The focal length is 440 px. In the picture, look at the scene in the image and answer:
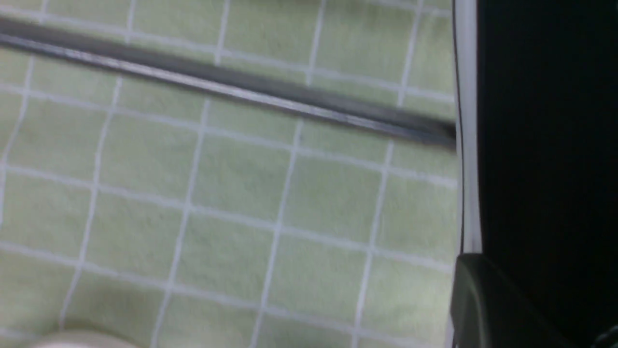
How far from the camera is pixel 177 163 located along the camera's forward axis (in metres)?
0.234

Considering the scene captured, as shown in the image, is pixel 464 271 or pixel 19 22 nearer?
pixel 464 271

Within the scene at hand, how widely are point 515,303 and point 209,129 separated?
17.9 cm

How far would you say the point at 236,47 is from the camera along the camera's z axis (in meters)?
0.233

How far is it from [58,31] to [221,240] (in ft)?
0.481

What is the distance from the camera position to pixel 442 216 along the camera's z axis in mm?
222

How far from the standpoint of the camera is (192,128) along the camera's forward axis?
0.234 metres

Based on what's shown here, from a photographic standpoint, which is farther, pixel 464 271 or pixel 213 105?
pixel 213 105

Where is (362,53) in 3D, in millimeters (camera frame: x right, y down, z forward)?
(23, -66, 228)

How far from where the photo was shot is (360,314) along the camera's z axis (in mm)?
223

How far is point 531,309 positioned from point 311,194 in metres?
0.148

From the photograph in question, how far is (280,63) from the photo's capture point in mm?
231

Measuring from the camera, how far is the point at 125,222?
23.5cm

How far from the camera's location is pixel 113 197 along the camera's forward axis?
236 mm

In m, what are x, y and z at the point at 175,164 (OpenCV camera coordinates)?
(-0.076, -0.010, 0.234)

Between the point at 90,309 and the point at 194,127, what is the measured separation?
0.111 meters

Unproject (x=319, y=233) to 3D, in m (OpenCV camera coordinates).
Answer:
(0.001, 0.027, 0.226)

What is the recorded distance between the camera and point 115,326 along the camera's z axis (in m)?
0.232

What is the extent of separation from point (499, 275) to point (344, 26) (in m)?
0.167

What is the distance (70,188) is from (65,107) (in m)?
0.044

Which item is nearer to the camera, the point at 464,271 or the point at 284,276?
the point at 464,271
